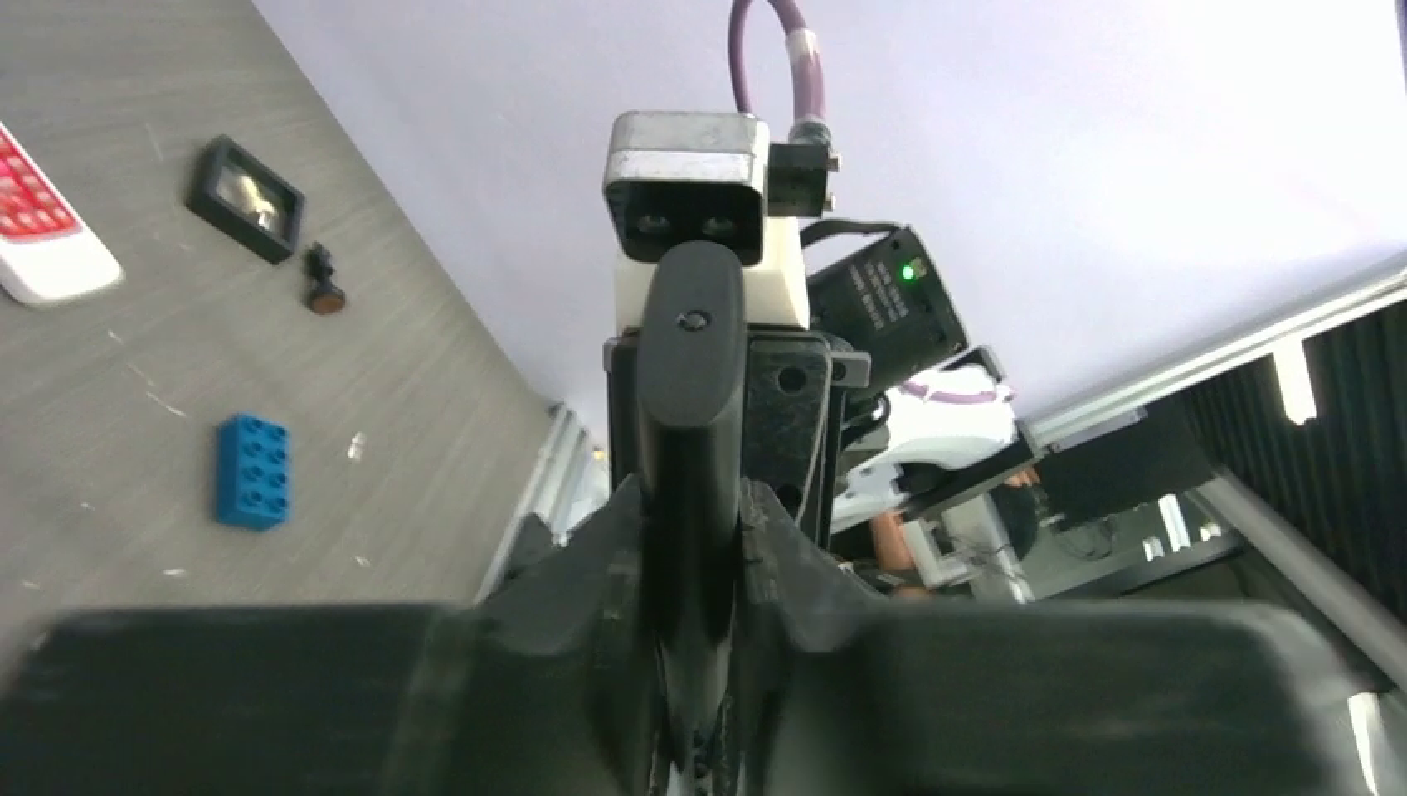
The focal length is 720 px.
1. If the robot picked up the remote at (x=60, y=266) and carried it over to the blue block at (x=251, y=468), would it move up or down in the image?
down
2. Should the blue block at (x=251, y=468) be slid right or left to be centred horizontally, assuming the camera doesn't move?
right
